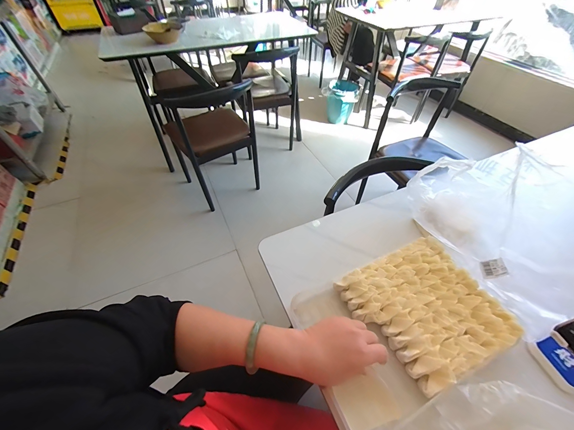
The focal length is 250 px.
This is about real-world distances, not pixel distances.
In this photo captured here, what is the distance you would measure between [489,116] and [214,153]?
2.258 meters

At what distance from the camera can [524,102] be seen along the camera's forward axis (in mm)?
1889

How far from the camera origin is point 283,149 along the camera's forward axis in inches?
70.84

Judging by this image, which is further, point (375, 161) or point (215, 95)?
point (215, 95)

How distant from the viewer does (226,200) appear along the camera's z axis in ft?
5.401

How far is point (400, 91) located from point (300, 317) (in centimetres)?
104.2

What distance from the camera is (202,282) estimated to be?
1.239 meters

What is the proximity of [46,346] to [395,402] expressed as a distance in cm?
40.6

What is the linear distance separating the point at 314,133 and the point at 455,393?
71.73 inches

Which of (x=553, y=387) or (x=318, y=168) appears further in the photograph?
(x=318, y=168)

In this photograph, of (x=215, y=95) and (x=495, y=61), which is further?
(x=495, y=61)

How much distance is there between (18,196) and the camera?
1.453 m

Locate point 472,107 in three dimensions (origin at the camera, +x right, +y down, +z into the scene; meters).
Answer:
(1.533, -0.893, 2.042)

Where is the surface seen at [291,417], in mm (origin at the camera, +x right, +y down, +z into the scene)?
(9, 397, 483)

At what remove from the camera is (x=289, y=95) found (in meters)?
1.545

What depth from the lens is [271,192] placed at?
1702mm

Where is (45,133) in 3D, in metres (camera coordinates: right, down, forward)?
(-1.652, -0.558, 1.686)

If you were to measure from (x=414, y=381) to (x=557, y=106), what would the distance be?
8.309 ft

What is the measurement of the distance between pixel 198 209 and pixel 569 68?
2713mm

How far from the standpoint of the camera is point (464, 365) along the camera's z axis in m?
0.329

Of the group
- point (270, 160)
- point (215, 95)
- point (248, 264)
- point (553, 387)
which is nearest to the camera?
point (553, 387)

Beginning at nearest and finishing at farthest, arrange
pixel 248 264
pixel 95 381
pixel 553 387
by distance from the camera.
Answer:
pixel 95 381 → pixel 553 387 → pixel 248 264

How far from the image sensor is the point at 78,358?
0.780 ft
